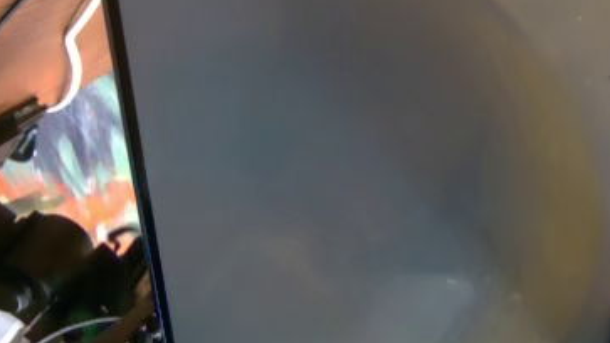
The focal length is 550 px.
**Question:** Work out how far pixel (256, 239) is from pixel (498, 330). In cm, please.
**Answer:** 4.0 centimeters.

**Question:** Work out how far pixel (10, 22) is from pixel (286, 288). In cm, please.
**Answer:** 43.6 centimeters.

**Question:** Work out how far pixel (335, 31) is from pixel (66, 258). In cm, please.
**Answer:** 49.6 centimeters.

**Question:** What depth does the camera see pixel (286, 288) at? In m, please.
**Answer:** 0.085 meters.

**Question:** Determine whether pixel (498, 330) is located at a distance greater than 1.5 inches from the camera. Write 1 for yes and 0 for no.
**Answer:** 1

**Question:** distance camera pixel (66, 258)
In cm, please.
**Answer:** 50.7 centimeters.

